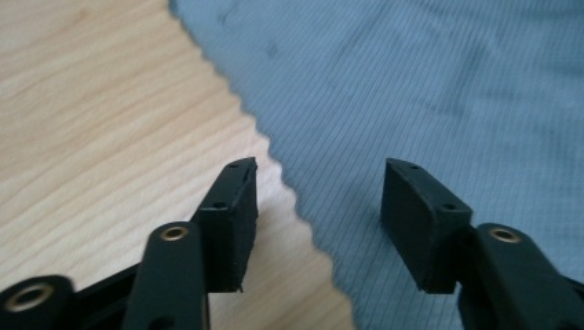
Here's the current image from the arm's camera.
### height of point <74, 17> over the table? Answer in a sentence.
Measured up from the table, point <74, 17> is at 0.000m.

